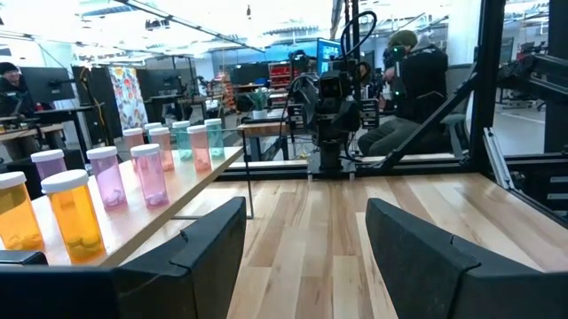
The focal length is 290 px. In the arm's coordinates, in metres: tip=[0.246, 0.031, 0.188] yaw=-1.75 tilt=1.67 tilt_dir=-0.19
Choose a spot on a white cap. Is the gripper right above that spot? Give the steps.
White cap: pixel (66, 181)
Spot straight below the gripper: below the picture
Error right in the picture ≈ -0.157 m
Error up in the picture ≈ 0.078 m
Picture right, in the arm's axes = (cos(yaw), sin(yaw)) = (cos(-1.75), sin(-1.75)) = (-0.178, -0.984)
Picture up, in the arm's axes = (-sin(yaw), cos(yaw)) = (0.984, -0.178)
Move = error right × picture right + error up × picture up = -0.157 × (-0.178, -0.984) + 0.078 × (0.984, -0.178) = (0.105, 0.141) m
New position = tip + move = (0.246, 0.031) + (0.105, 0.141) = (0.351, 0.172) m
Distance to move = √(0.105² + 0.141²) = 0.176 m
Lined up (within 0.02 m)? 0.176 ≥ 0.02, so no
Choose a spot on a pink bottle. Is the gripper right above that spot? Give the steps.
Pink bottle: pixel (101, 156)
Spot straight below the gripper: below the picture
Error right in the picture ≈ -0.187 m
Error up in the picture ≈ 0.161 m
Picture right, in the arm's axes = (cos(yaw), sin(yaw)) = (cos(-1.75), sin(-1.75)) = (-0.178, -0.984)
Picture up, in the arm's axes = (-sin(yaw), cos(yaw)) = (0.984, -0.178)
Move = error right × picture right + error up × picture up = -0.187 × (-0.178, -0.984) + 0.161 × (0.984, -0.178) = (0.192, 0.155) m
New position = tip + move = (0.246, 0.031) + (0.192, 0.155) = (0.438, 0.186) m
Distance to move = √(0.192² + 0.155²) = 0.247 m
Lined up (within 0.02 m)? 0.247 ≥ 0.02, so no
